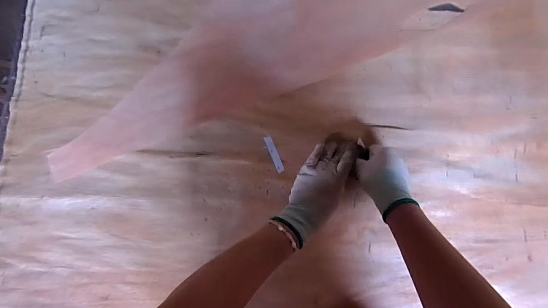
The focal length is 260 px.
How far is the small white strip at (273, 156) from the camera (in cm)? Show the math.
Opposite edges: (266, 136), (281, 172)
Physical span ≈ 7.4 cm
Span in pixels = √((281 − 266)² + (172 − 136)²) = 39 px
Depth = focal length × physical span ÷ span in pixels = 260 × 7.4 ÷ 39 = 49.3 cm
